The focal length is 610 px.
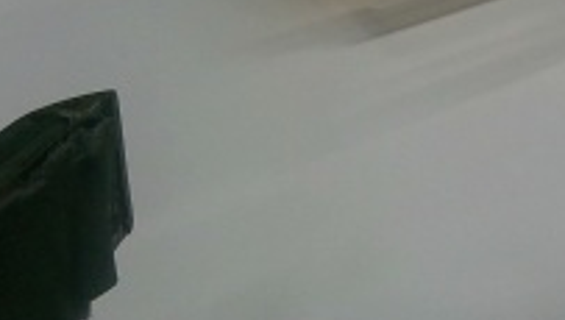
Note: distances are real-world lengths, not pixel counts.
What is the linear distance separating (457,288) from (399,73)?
11.9 centimetres

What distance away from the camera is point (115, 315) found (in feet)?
0.719

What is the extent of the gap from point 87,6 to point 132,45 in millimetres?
54

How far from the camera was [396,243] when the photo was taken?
0.730 ft

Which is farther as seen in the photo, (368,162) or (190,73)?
(190,73)

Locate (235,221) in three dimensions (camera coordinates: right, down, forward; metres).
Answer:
(-0.017, 0.023, 0.240)

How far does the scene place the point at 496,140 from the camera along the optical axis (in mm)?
250

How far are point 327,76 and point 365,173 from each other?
0.066 metres

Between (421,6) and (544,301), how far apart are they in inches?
6.70

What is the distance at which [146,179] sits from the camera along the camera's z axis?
0.857 feet

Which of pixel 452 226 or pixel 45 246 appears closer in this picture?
pixel 45 246

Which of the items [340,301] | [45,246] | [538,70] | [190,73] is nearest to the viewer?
[45,246]

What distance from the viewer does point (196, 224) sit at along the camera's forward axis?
0.242m

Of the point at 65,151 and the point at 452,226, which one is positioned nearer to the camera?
the point at 65,151

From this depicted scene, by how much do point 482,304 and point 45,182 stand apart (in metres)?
0.165

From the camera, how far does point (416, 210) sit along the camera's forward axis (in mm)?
231

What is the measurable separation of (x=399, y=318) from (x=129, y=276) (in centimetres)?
9.6

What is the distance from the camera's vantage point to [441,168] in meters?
0.243

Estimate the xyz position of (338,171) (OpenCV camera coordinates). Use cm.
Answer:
(2.3, 0.4, 25.0)

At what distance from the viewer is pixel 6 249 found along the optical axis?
0.224ft

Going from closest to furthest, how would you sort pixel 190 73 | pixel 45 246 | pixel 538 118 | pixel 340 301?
pixel 45 246 → pixel 340 301 → pixel 538 118 → pixel 190 73

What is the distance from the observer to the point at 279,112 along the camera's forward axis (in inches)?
10.98

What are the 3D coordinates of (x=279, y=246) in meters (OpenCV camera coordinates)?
(0.000, 0.031, 0.229)
